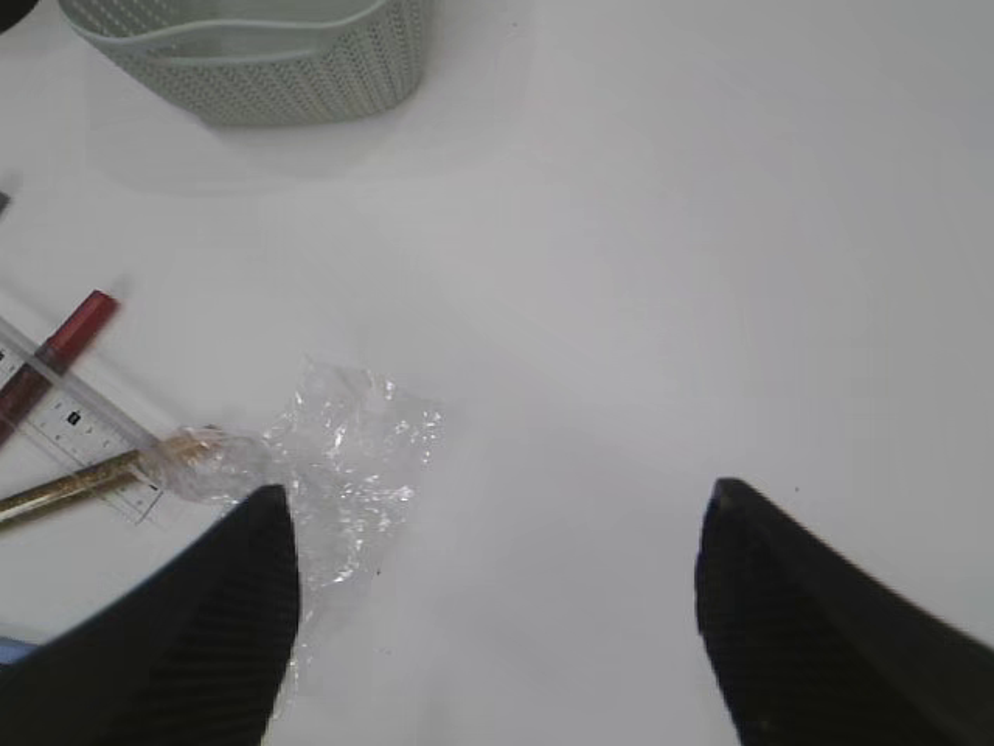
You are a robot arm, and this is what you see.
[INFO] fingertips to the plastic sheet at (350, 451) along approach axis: 0.201 metres
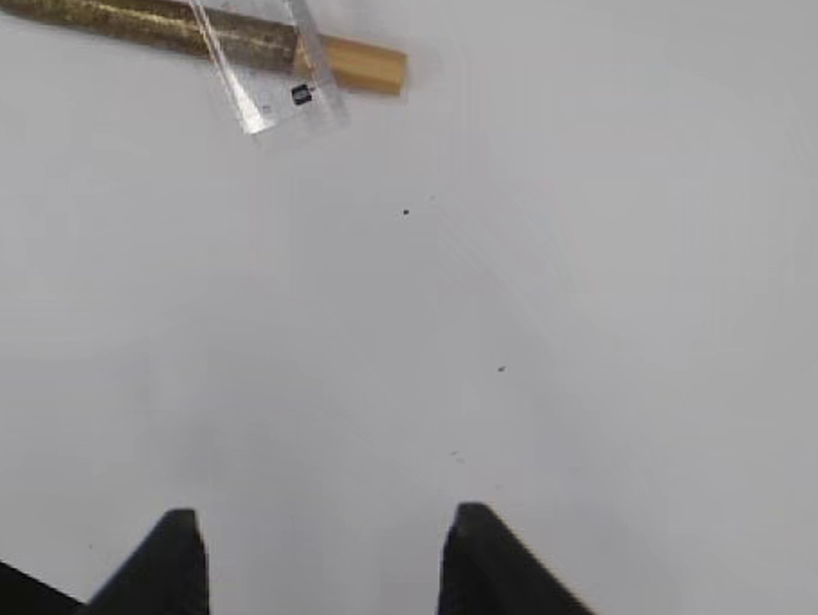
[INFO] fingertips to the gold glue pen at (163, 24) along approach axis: 0.172 metres
